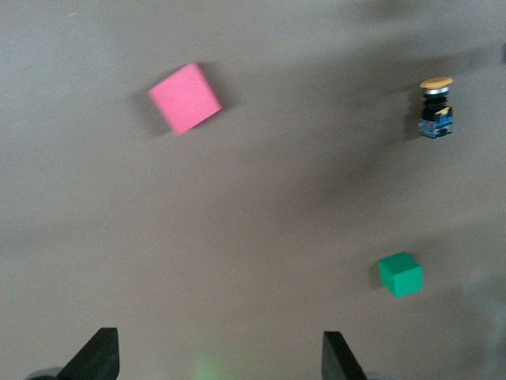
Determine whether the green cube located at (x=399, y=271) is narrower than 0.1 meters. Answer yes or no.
yes
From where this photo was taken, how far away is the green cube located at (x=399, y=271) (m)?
0.575 meters
